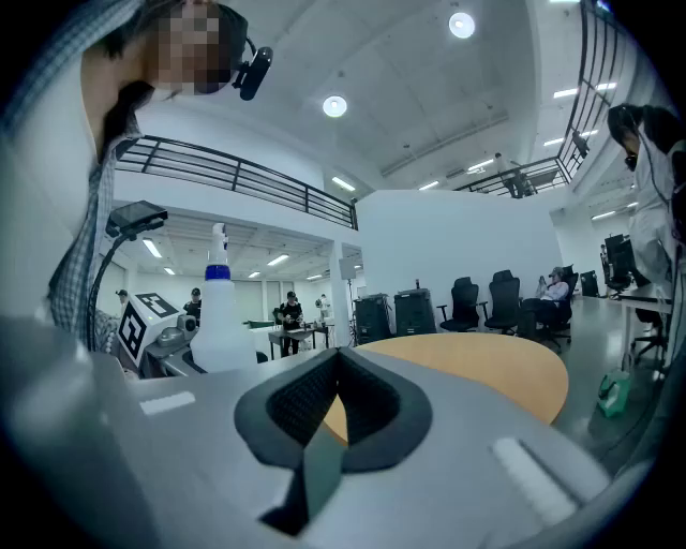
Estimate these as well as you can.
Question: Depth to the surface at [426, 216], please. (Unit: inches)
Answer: Around 105 in.

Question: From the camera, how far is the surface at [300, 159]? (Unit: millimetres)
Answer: Close to 3147 mm.

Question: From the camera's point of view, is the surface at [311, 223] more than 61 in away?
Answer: Yep.

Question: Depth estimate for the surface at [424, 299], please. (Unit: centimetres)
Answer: Around 217 cm.

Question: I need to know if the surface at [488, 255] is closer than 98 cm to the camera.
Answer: Nope.

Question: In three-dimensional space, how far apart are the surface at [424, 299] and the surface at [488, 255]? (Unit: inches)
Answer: Approximately 49 in.

